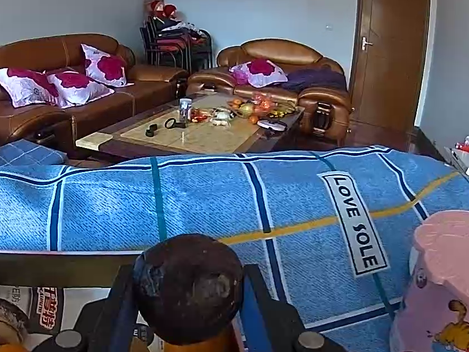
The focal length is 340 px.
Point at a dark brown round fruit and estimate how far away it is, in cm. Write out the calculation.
Location: (189, 277)
Endpoints: (138, 308), (242, 267)
Size in pixels = sqrt((242 - 138)^2 + (308 - 267)^2) = 112 px
Actual size ≈ 3.6 cm
Depth = focal length * actual size / size in pixels = 340 * 3.6 / 112 = 10.9 cm
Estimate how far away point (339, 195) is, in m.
0.269
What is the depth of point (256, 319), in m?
0.089
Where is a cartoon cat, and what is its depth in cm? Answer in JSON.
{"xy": [459, 336], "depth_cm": 12.1}
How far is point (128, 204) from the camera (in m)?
0.254
